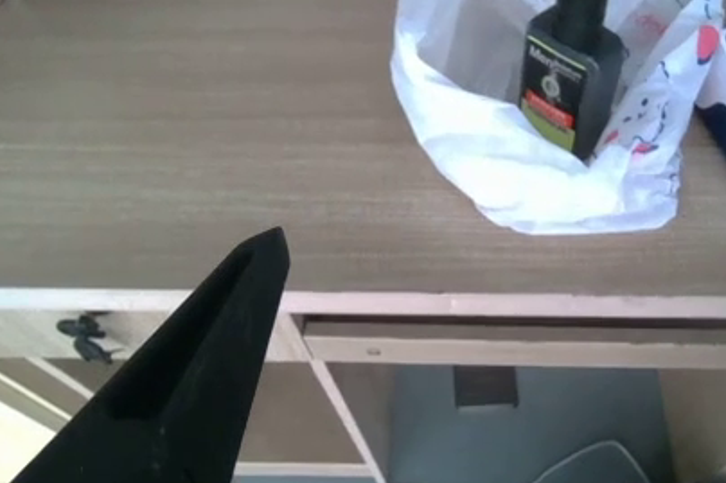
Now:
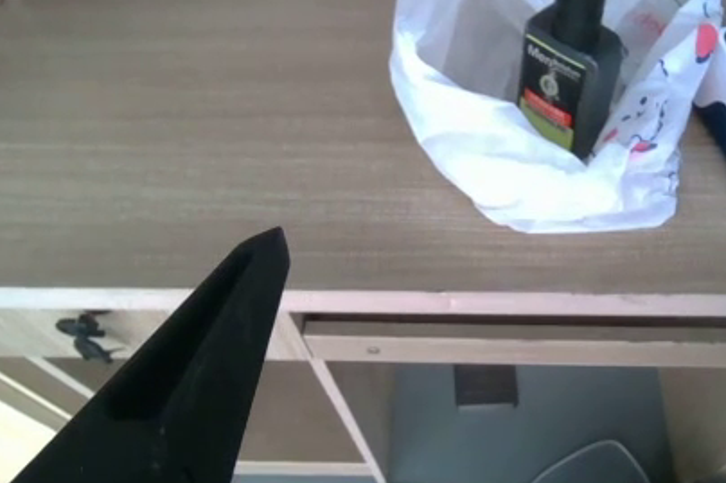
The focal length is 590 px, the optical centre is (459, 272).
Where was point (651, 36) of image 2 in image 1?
[652, 38]
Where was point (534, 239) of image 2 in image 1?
[535, 241]
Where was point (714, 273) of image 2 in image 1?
[715, 275]
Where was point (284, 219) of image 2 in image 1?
[285, 220]
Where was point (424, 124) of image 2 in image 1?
[425, 125]
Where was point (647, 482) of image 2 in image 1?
[647, 482]
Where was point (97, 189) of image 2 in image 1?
[98, 190]
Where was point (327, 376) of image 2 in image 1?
[328, 377]
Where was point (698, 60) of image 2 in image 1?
[699, 61]
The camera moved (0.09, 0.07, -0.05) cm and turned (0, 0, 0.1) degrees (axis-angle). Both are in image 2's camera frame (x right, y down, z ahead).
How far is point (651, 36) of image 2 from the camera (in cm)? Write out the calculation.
Match in image 1: (652, 38)
Lens distortion: small
With the camera's turn undone = (652, 38) rotated by (0, 0, -0.1) degrees = (652, 38)
Shift in y = 38 - 36 = 2 px, too small to triangulate
Depth by eye ≈ 48.7 cm
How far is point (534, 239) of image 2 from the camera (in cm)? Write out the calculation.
Match in image 1: (535, 241)
Lens distortion: small
With the camera's turn undone = (535, 241) rotated by (0, 0, -0.1) degrees = (535, 241)
Shift in y = 241 - 239 = 2 px, too small to triangulate
Depth by eye ≈ 41.3 cm
